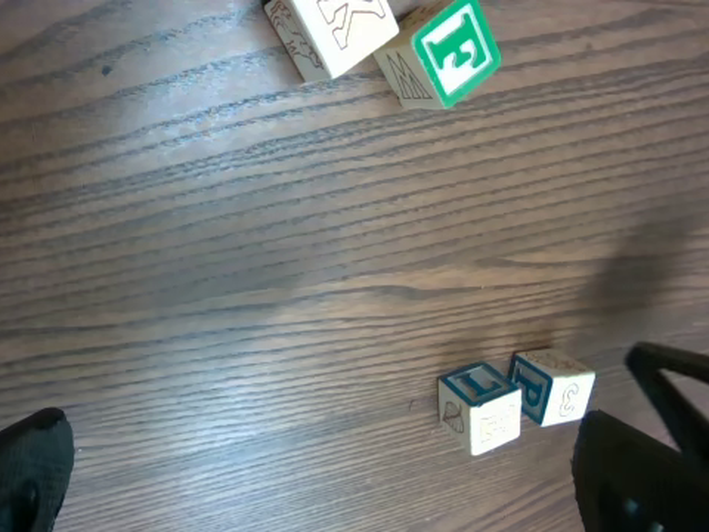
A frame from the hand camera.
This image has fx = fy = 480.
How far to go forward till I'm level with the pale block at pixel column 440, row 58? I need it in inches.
Looks like 4 in.

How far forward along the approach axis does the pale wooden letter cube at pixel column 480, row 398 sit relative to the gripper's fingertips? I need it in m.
It's 0.11 m.

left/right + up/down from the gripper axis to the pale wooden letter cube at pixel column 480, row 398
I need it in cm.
The gripper should go 8 cm right and 9 cm down.

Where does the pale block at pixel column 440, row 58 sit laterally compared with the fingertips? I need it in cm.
4 cm right, approximately.

